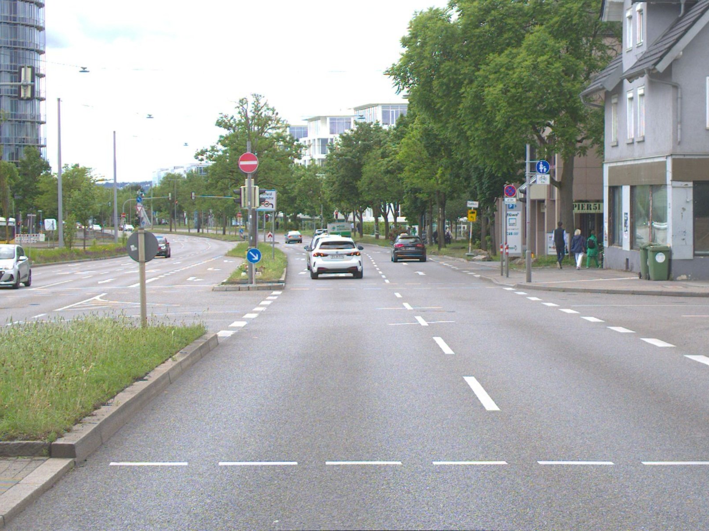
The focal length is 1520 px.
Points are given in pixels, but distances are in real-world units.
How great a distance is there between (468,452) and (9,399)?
11.2ft

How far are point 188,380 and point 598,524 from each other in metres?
7.72

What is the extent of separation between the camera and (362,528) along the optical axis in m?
7.94

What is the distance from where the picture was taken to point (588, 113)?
61273 mm

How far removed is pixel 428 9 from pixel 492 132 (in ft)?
23.9

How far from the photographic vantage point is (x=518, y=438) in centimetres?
1141

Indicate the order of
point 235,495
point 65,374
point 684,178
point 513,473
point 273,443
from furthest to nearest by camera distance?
point 684,178 → point 65,374 → point 273,443 → point 513,473 → point 235,495

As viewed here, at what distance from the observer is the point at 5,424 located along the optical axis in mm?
10669

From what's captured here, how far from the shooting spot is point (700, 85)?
142 feet

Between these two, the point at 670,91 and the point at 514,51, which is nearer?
the point at 670,91

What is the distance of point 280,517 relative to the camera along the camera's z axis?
8.25m

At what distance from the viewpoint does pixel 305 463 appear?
33.4 ft

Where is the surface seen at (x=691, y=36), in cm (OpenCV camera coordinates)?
(957, -645, 4291)

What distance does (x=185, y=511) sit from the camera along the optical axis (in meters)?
8.42

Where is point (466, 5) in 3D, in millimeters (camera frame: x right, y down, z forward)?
(4783, -11089, 64836)

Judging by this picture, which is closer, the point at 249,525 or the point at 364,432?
the point at 249,525

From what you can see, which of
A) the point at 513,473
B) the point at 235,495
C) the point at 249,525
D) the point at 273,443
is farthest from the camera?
the point at 273,443

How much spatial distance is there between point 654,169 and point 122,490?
40.5 m

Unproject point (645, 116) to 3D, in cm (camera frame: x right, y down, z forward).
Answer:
(964, -491, 5004)

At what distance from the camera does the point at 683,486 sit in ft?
30.6

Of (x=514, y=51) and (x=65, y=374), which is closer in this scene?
(x=65, y=374)

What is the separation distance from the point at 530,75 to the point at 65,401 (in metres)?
48.2

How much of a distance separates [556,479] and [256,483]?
1.90 m
